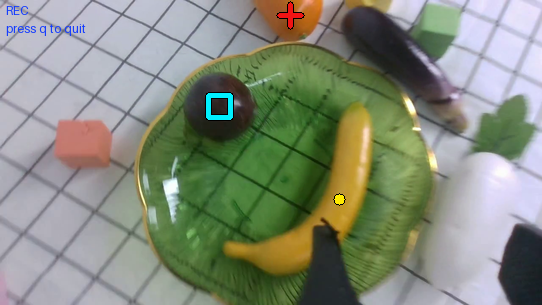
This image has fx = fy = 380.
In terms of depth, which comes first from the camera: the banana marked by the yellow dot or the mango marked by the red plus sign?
the banana
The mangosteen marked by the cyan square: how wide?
about 5.6 cm
